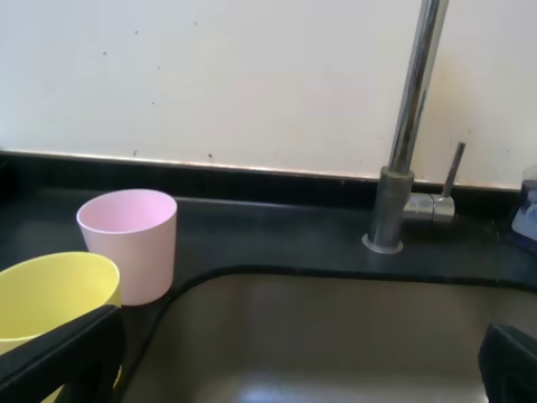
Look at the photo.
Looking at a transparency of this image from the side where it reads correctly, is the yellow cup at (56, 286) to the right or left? left
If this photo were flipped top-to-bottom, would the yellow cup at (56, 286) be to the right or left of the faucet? left
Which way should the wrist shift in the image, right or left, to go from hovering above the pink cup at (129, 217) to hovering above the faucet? right
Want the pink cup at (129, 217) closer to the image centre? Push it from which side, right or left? left
